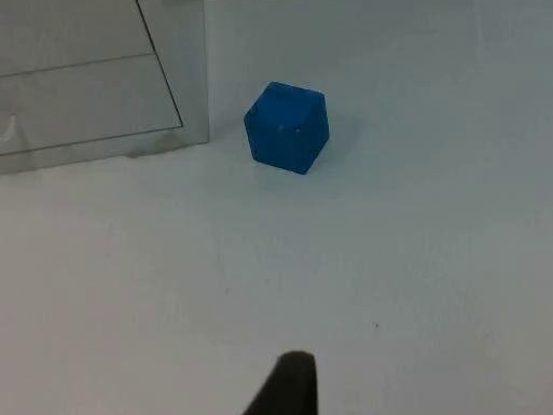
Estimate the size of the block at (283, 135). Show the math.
Real size ≈ 6.7 cm
Edges: (276, 167), (296, 86)
Size in the image = √((296 - 276)² + (167 - 86)²) = 83 px
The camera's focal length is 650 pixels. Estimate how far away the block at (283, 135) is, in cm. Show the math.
Depth = focal length × real size / size in the image = 650 × 6.7 / 83 = 52.5 cm
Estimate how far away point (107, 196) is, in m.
0.537
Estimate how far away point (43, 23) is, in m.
0.458
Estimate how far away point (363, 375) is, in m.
0.417
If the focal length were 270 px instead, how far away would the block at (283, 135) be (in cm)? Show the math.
Depth = focal length × real size / size in the image = 270 × 6.7 / 83 = 21.8 cm
